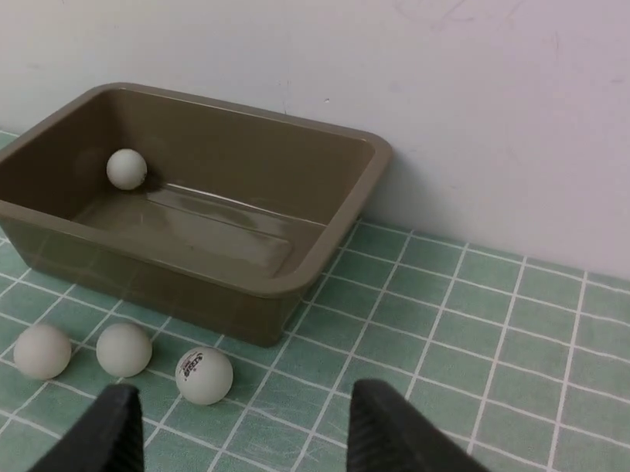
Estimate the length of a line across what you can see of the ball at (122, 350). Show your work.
Physical span ≈ 4.0 cm
Edges: (96, 350), (151, 350)
Span in the image = 151 - 96 = 55 px
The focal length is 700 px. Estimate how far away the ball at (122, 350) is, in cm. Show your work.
Distance from the camera = focal length · physical span / span in the image = 700 · 4.0 / 55 = 50.9 cm
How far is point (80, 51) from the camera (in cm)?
70.8
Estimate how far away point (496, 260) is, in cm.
61.3
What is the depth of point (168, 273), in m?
0.511
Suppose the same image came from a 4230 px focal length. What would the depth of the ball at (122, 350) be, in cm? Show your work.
Distance from the camera = focal length · physical span / span in the image = 4230 · 4.0 / 55 = 307.6 cm
